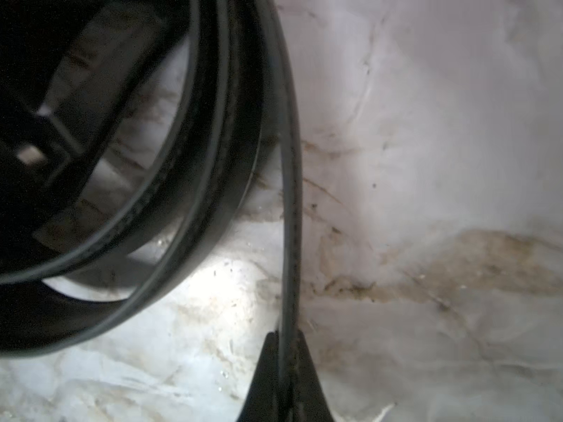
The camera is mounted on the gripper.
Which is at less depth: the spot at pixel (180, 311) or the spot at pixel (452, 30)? the spot at pixel (452, 30)
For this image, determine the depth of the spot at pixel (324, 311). 9.4 cm
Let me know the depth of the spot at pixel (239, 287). 9.8 cm
